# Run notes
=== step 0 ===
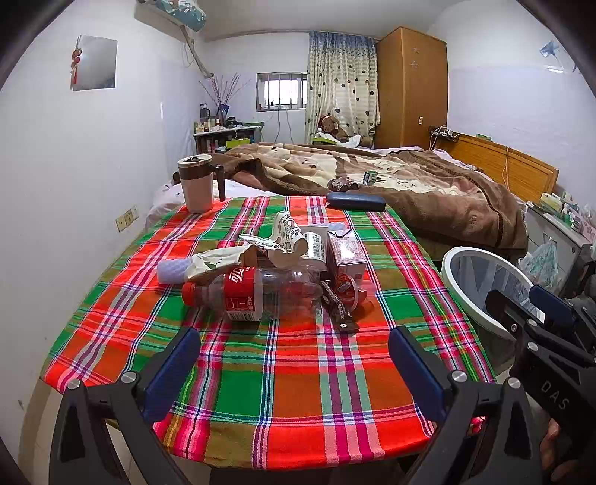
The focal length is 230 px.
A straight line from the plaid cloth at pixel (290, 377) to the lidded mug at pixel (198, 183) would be 18.3 inches long.
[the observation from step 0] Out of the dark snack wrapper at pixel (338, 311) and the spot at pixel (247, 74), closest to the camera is the dark snack wrapper at pixel (338, 311).
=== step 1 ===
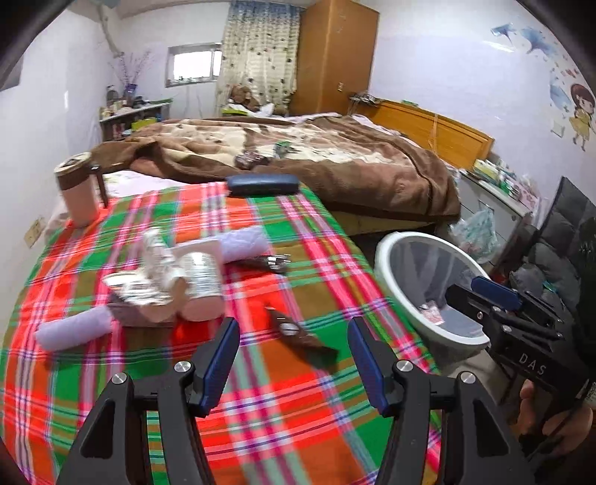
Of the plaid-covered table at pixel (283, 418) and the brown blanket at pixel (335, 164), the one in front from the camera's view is the plaid-covered table.
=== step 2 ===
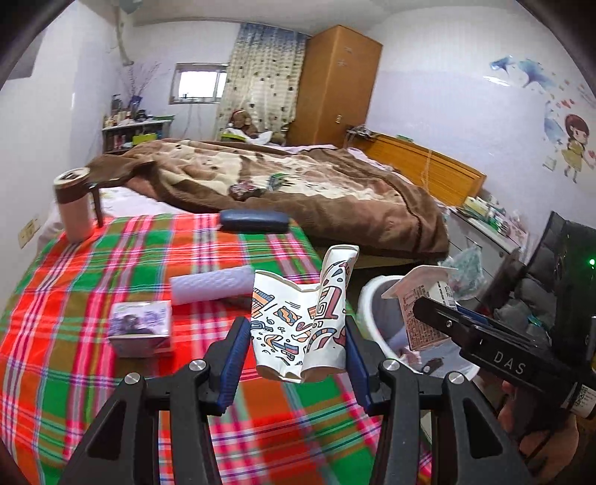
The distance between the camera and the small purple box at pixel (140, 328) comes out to 7.0 inches.
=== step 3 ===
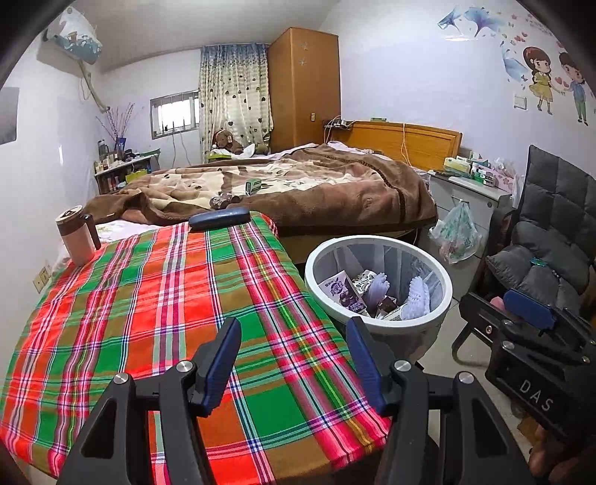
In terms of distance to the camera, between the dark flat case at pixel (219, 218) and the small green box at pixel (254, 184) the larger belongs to the small green box.
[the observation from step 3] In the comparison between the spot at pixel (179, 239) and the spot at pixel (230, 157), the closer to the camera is the spot at pixel (179, 239).
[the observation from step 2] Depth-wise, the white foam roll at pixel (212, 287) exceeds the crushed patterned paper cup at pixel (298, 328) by 5.1 inches.
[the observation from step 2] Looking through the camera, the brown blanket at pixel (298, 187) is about 38.3 inches away.
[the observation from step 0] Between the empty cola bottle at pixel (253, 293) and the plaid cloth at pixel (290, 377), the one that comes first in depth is the plaid cloth.
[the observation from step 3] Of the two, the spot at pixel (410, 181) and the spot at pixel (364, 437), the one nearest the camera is the spot at pixel (364, 437).
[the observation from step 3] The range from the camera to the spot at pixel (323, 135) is 81.7 inches.
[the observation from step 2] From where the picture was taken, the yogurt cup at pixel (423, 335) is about 6.0 inches away.
